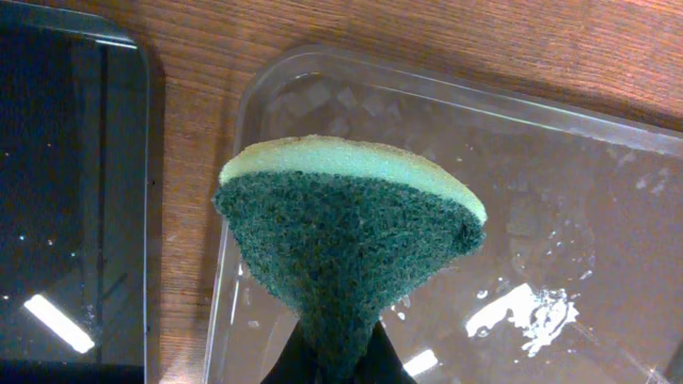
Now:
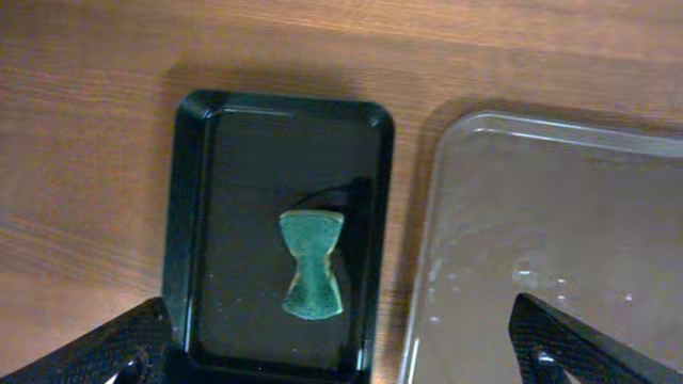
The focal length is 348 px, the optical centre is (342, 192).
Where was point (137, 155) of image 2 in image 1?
out of view
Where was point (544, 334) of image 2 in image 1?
on the gripper
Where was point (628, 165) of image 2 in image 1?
[506, 139]
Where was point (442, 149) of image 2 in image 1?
[255, 100]
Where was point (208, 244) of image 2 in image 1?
out of view
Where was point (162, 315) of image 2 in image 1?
on the gripper
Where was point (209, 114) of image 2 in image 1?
out of view
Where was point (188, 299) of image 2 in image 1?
out of view
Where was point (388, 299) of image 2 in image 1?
[188, 299]
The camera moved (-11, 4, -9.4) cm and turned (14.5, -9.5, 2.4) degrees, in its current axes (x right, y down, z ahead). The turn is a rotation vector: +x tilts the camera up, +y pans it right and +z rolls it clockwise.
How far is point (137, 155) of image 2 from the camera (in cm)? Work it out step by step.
Match in image 1: out of view, so can't triangulate
Estimated depth ~ 34.2 cm
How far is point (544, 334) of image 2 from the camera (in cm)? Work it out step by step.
Match in image 1: it moves with the camera, so can't triangulate
Estimated depth ~ 8.1 cm
